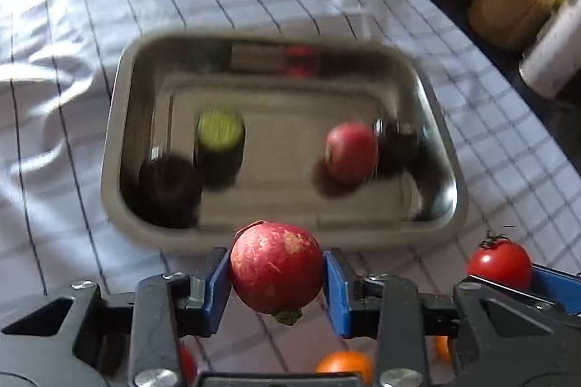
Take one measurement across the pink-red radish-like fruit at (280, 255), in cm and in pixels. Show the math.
Actual size: about 3.1 cm
Edge pixels: (256, 311), (294, 226)
Apparent size = sqrt((294 - 256)^2 + (311 - 226)^2) = 93 px
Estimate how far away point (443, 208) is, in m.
0.284
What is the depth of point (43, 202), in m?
0.247
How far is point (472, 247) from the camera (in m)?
0.297
